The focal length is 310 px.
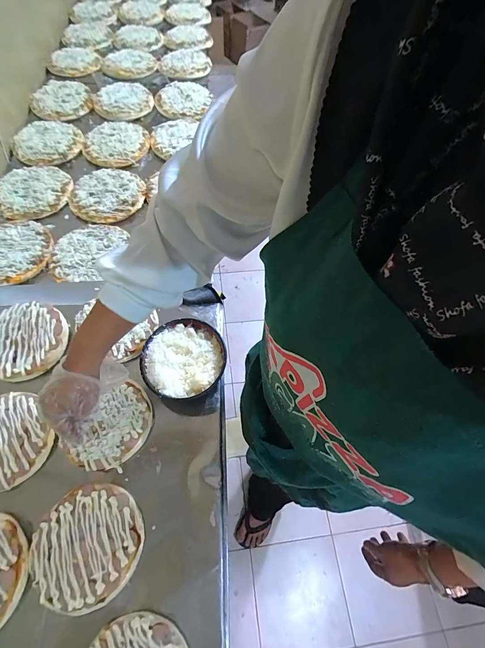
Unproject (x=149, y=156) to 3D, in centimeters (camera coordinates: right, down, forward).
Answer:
(-29.8, -53.3, 98.2)

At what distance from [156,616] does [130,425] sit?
253 millimetres

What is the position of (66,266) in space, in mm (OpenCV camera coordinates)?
(-425, -138, 744)

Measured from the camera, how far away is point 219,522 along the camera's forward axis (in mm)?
471

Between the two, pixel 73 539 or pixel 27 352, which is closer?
pixel 73 539

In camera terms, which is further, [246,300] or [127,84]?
[246,300]

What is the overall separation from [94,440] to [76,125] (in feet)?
3.51

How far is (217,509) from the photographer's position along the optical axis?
475 millimetres

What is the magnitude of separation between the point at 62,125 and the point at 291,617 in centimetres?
184.0

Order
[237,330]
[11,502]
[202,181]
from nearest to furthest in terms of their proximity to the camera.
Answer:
[202,181]
[11,502]
[237,330]

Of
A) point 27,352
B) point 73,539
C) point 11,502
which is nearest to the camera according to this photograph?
point 73,539

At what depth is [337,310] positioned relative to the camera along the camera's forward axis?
19.0cm

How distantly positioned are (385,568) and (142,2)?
95.45 inches

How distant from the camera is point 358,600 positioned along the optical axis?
42.79 inches

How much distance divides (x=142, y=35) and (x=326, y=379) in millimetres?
1849

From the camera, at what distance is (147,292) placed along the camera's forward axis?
0.38 meters

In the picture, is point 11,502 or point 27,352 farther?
point 27,352

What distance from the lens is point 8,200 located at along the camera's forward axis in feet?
2.78

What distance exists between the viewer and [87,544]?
439 mm

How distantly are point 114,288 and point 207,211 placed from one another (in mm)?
154

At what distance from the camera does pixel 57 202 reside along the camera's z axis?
866 millimetres

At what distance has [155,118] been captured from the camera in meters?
1.08

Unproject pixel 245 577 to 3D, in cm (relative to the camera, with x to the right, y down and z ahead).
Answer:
(1.2, 88.2, 107.4)
